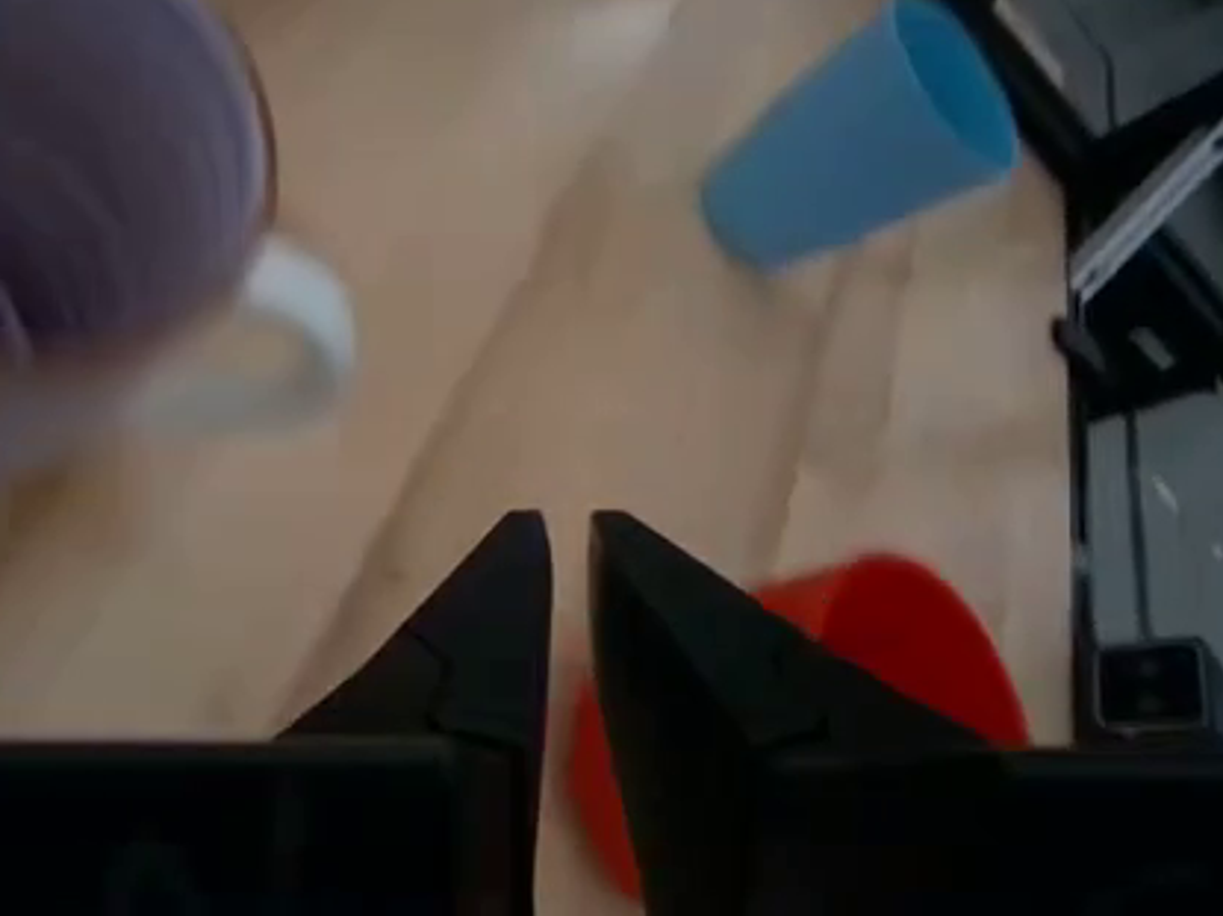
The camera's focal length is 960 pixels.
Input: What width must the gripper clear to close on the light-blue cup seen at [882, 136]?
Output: 6.3 centimeters
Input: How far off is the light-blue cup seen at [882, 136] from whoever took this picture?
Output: 33.2 centimeters
